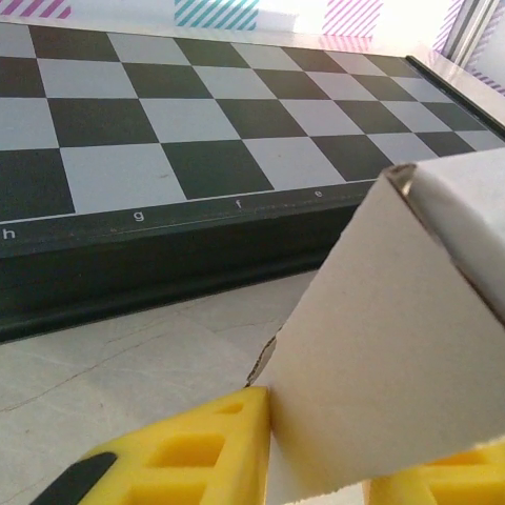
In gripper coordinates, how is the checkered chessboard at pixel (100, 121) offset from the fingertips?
9.4 cm left, 4.5 cm up and 12.3 cm forward
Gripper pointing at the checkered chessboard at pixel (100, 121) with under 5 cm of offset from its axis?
No
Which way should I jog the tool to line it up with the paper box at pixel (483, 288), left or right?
Right
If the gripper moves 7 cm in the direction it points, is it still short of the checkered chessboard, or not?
Yes
